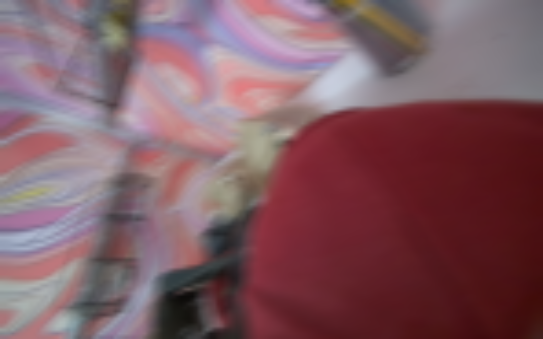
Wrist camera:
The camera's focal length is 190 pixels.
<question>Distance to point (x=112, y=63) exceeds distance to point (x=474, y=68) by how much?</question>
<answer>~21.5 centimeters</answer>
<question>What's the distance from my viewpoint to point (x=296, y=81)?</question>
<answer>~53.5 centimeters</answer>
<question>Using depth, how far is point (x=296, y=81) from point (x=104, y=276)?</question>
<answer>~80.5 centimeters</answer>
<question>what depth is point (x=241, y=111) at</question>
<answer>~65.4 centimeters</answer>
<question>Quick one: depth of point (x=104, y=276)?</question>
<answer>~59.4 centimeters</answer>
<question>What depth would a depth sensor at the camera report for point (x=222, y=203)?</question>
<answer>~64.9 centimeters</answer>
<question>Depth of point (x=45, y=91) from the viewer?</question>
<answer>~59.8 centimeters</answer>
